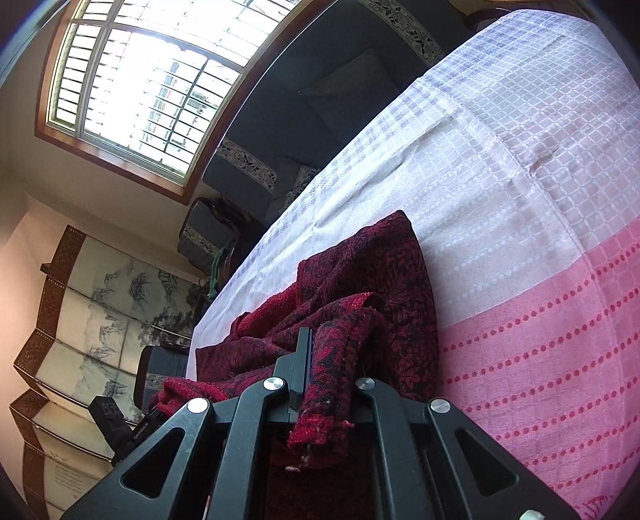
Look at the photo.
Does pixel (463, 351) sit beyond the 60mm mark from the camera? Yes
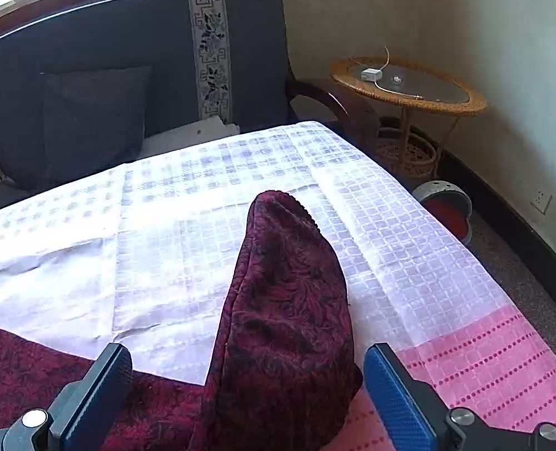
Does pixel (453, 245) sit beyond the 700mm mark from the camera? No
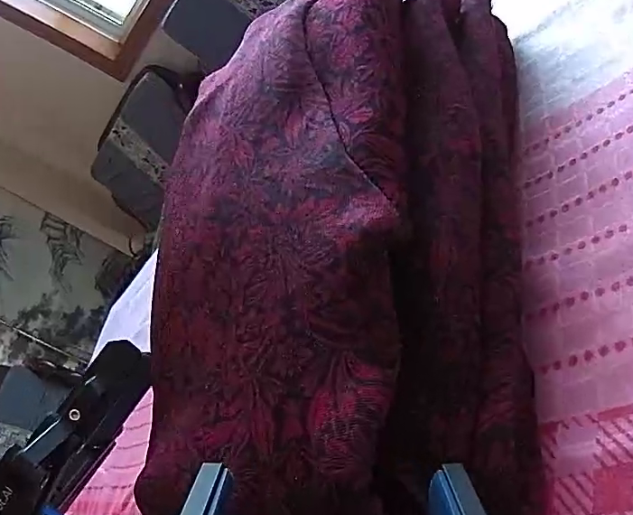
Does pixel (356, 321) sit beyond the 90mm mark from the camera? Yes
